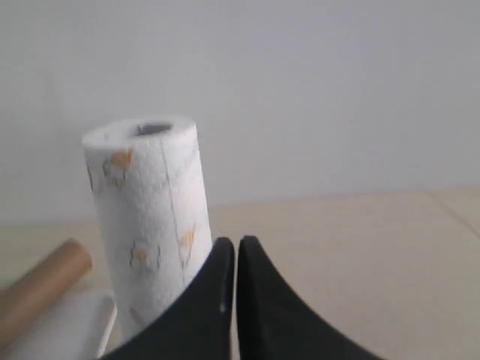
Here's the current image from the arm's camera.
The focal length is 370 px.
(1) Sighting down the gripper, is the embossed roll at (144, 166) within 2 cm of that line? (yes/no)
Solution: No
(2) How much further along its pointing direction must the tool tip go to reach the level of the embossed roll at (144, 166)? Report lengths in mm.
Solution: Approx. 123 mm
